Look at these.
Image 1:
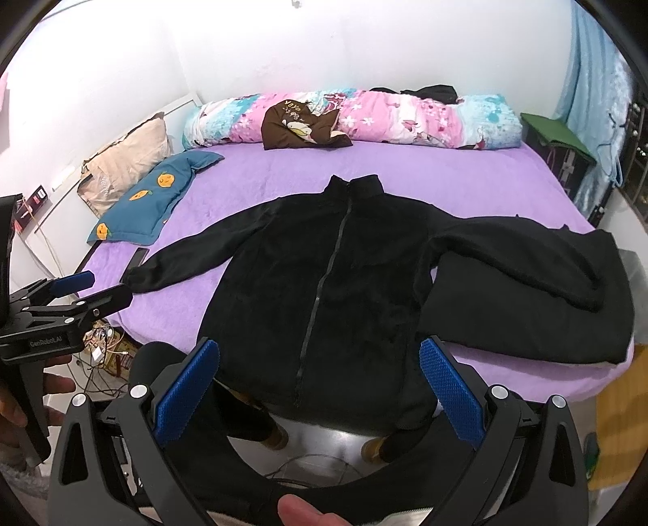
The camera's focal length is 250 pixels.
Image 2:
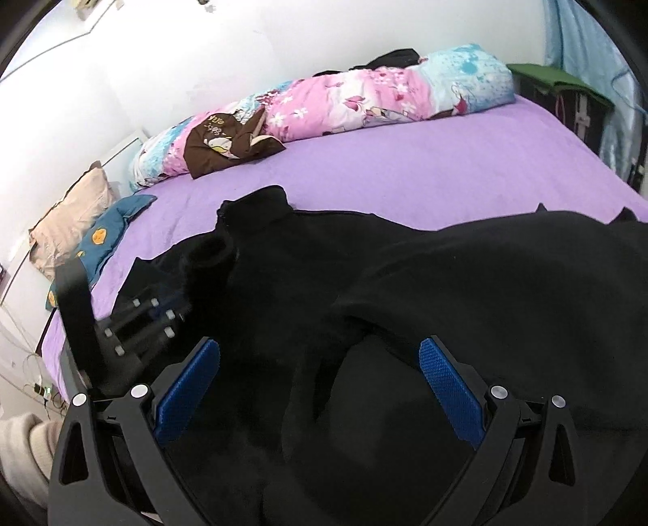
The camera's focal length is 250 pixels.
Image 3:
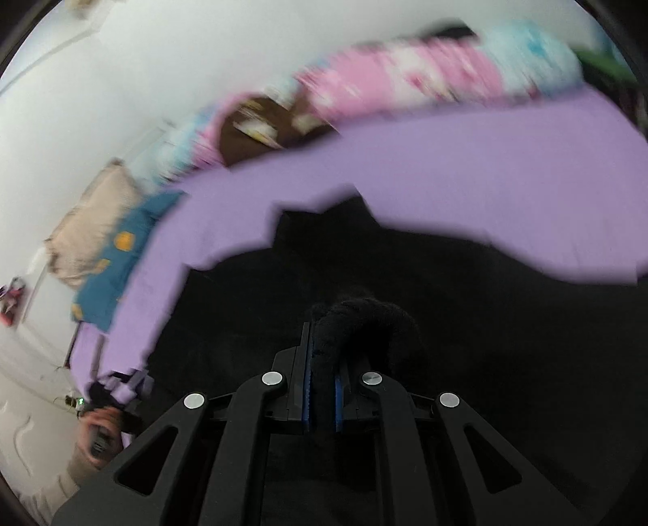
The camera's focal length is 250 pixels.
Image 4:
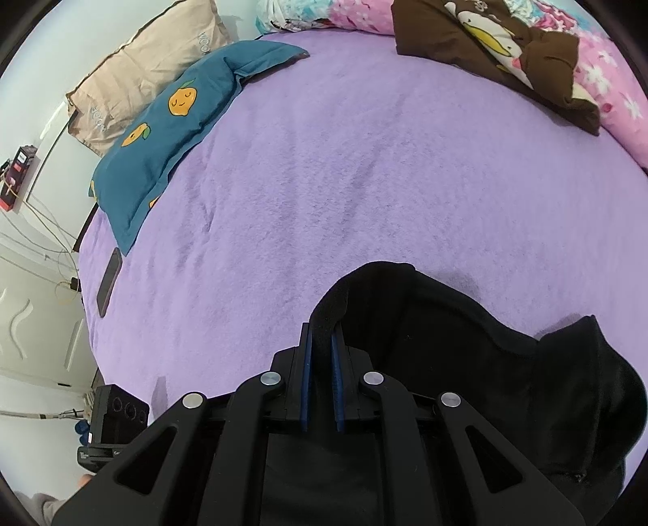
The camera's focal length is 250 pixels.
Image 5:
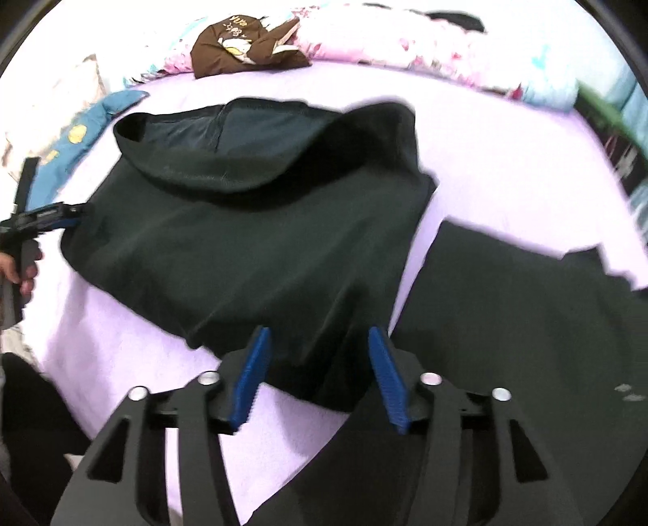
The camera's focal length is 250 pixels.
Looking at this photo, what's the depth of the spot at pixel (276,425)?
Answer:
About 7.4 inches.
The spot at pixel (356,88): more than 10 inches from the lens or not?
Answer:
Yep
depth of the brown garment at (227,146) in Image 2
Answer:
31.0 inches.
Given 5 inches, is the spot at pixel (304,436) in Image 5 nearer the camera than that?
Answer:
Nope
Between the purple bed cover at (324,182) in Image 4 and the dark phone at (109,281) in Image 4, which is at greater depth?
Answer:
I think the dark phone.
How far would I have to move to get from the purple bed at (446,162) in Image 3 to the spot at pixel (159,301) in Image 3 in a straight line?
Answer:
Approximately 27.4 inches.
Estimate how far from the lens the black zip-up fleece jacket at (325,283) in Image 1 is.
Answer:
Maybe 22.0 inches.
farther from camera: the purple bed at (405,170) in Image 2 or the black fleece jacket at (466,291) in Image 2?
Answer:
The purple bed, it's more distant.
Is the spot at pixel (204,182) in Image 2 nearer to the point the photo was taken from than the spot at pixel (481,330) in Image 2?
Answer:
Nope
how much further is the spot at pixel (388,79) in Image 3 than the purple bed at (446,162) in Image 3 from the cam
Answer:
The spot at pixel (388,79) in Image 3 is farther by 5.6 inches.
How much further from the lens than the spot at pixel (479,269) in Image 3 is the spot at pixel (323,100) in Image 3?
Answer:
Depth difference is 15.5 inches.
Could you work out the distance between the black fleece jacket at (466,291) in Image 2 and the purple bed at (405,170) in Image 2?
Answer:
16.0 inches
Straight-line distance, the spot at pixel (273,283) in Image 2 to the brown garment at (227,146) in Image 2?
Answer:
27.5 inches or so.
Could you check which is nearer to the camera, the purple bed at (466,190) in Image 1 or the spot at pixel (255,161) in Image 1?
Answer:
The purple bed at (466,190) in Image 1 is in front.
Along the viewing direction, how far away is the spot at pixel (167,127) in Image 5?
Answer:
12.6 inches.
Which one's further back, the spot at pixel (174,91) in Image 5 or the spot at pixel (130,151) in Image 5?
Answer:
The spot at pixel (174,91) in Image 5 is further away.
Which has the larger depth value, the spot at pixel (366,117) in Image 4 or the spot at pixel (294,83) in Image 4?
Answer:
The spot at pixel (294,83) in Image 4 lies farther out.
